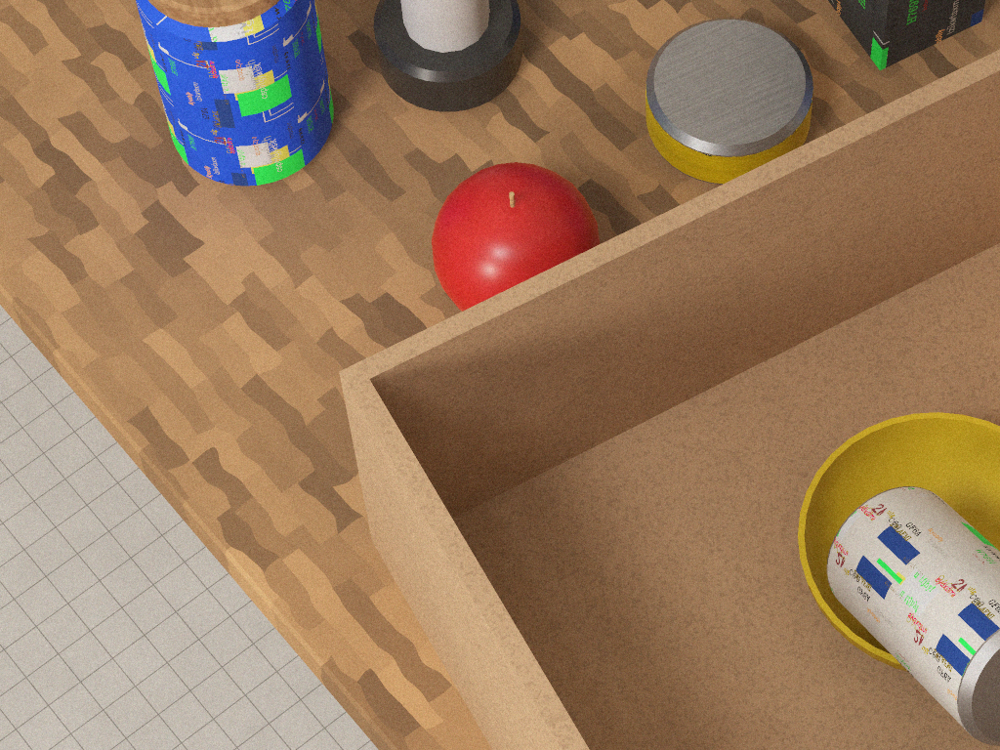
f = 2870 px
The camera is separated from the can at (728, 99) by 1.5 metres.
From where the picture was taken, pixel (976, 185) is about 1.4 metres away.
The camera depth at pixel (868, 643) is 1.3 metres.
In this image, the depth of pixel (843, 541) is roughly 1.3 metres.
Pixel (970, 676) sits 1.2 metres from the camera.
